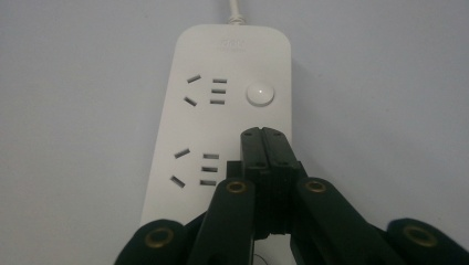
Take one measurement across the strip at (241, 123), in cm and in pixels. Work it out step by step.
Real size ≈ 6.4 cm
Edges: (163, 108), (291, 133)
Apparent size = √((291 - 163)² + (133 - 108)²) = 130 px
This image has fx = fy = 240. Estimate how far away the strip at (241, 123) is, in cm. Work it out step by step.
Depth = focal length · real size / apparent size = 240 · 6.4 / 130 = 11.8 cm
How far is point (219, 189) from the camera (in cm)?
7.1
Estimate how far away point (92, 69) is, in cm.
16.6
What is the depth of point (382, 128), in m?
0.150
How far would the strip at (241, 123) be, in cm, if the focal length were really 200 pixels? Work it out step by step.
Depth = focal length · real size / apparent size = 200 · 6.4 / 130 = 9.8 cm
